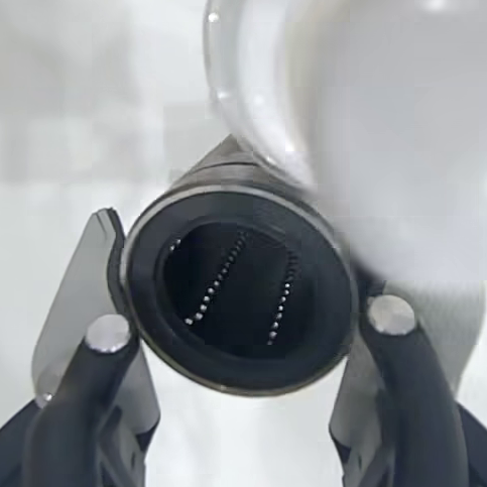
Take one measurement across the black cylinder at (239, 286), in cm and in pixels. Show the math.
Physical size ≈ 4.9 cm
Endpoints: (163, 196), (318, 379)
Size in the image = √((318 - 163)² + (379 - 196)²) = 240 px
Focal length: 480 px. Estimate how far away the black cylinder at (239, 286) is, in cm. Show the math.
Depth = focal length × physical size / size in the image = 480 × 4.9 / 240 = 9.8 cm
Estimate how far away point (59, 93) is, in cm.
15.8
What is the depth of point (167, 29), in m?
0.147
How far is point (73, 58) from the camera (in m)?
0.153
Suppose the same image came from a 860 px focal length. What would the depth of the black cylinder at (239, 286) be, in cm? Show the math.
Depth = focal length × physical size / size in the image = 860 × 4.9 / 240 = 17.6 cm
